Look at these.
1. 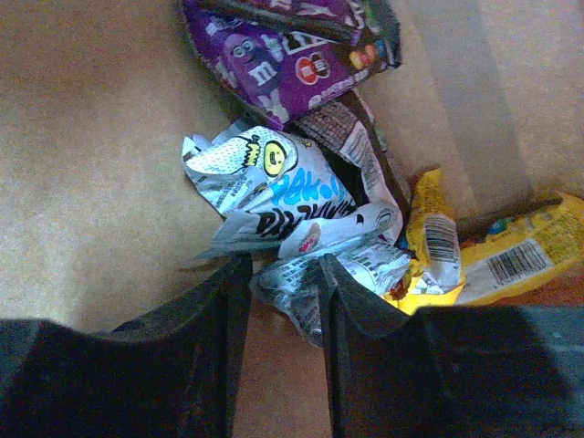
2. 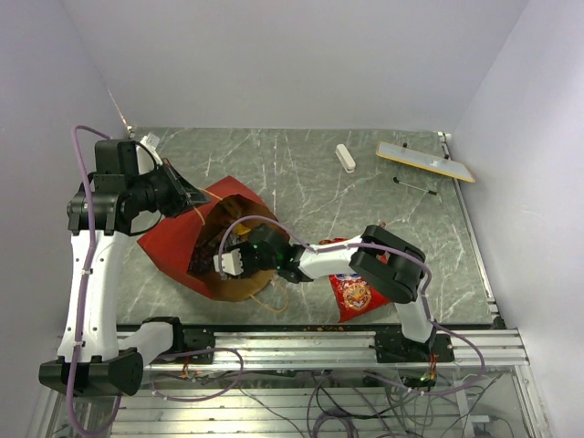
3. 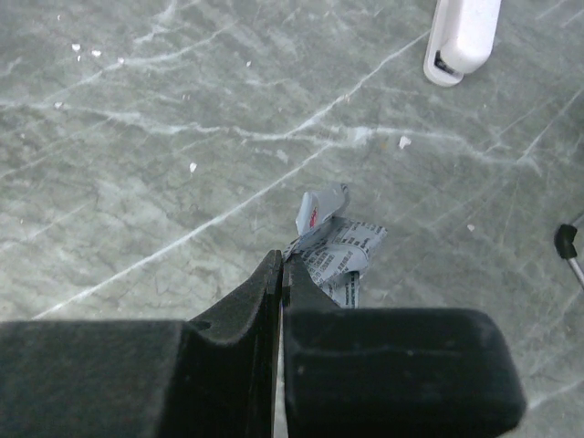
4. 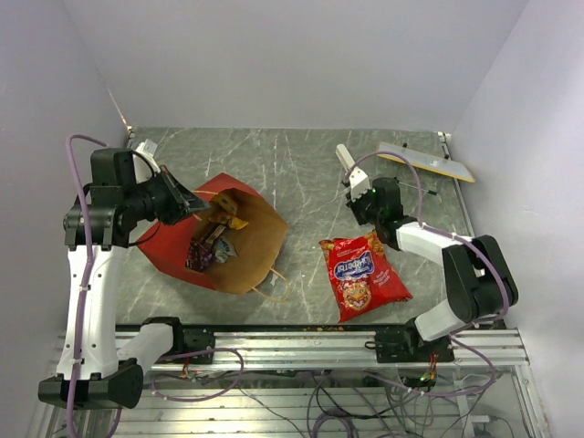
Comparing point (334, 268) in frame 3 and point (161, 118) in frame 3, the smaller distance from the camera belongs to point (334, 268) in frame 3.
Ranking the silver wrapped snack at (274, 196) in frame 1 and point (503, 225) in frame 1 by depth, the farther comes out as point (503, 225) in frame 1.
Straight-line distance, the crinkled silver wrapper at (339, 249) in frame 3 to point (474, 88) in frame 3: 18.1 cm.
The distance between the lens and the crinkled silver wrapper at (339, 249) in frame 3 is 17.5 cm.
